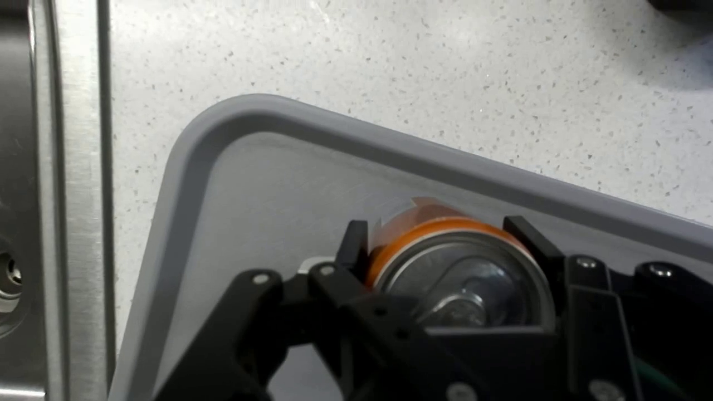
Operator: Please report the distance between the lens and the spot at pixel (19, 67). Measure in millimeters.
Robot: 255 mm.
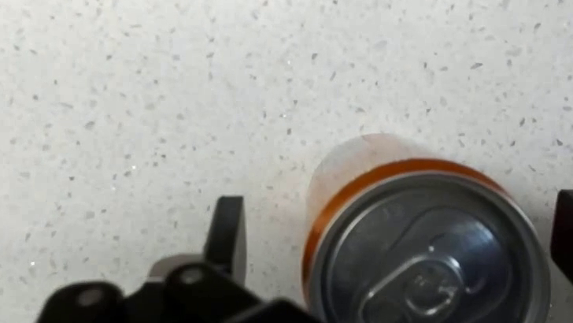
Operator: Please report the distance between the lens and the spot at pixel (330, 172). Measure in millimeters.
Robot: 222 mm.
